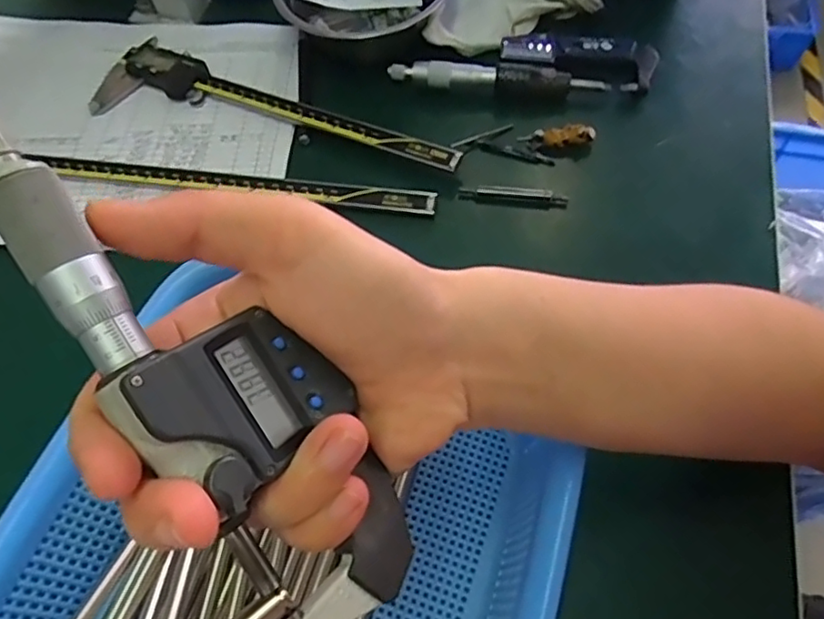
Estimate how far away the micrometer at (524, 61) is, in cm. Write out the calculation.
Edge pixels: (390, 65), (657, 65)
True size ≈ 19.0 cm
Size in the image = 657 − 390 = 267 px
Focal length ≈ 620 px
Depth = focal length × true size / size in the image = 620 × 19.0 / 267 = 44.1 cm
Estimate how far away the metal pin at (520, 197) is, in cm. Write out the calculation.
Edge pixels: (458, 190), (568, 200)
True size ≈ 7.1 cm
Size in the image = √((568 − 458)² + (200 − 190)²) = 110 px
Depth = focal length × true size / size in the image = 620 × 7.1 / 110 = 40.0 cm
